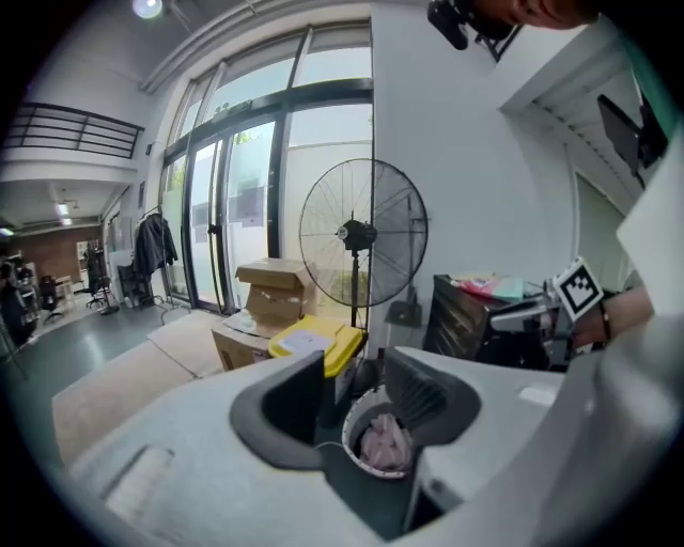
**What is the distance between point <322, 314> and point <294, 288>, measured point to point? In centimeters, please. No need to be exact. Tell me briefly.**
The estimated distance from point <294, 288> to point <322, 314> is 77 cm.

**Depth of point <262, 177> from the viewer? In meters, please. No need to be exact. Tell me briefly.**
The camera sees point <262, 177> at a depth of 1.46 m.

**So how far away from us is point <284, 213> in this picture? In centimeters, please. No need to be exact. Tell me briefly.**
The camera is separated from point <284, 213> by 151 cm.

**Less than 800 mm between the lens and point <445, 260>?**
No.

